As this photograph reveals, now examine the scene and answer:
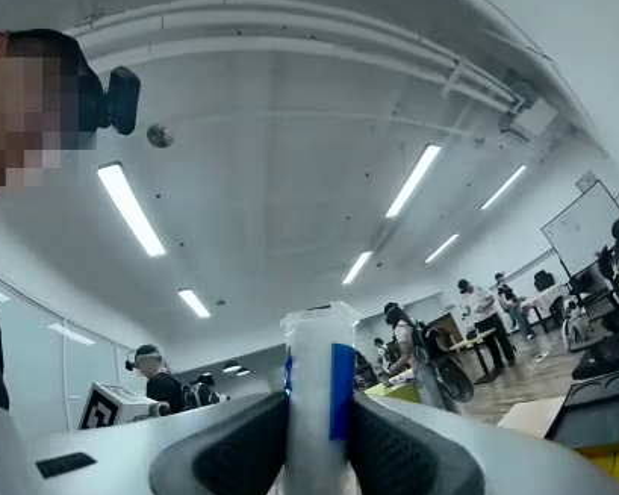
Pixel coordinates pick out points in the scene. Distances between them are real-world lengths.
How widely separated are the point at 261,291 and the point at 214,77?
462.0 cm

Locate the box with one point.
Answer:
(609, 459)

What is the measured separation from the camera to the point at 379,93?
2.564 m

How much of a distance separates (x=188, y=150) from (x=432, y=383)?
11.723ft

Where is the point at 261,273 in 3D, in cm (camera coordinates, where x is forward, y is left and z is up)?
(506.4, 108.9, -56.4)

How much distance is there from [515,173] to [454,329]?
14.787 ft

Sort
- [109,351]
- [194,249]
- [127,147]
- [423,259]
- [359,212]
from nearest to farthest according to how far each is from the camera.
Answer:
[127,147] → [109,351] → [194,249] → [359,212] → [423,259]

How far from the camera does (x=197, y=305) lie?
3.612 m

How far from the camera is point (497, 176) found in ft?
13.916

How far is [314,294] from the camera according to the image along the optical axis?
592.4 cm

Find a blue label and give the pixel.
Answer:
(339,394)

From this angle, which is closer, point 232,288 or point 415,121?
point 415,121

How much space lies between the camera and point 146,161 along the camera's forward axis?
2359 millimetres

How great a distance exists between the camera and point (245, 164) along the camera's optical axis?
291.4 centimetres

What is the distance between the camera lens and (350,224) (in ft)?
15.281

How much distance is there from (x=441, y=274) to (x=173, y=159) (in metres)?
7.371

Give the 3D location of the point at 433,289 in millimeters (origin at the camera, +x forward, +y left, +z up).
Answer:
(6402, -3812, -1224)

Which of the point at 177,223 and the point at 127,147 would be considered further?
the point at 177,223

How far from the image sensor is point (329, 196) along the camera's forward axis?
12.646 ft
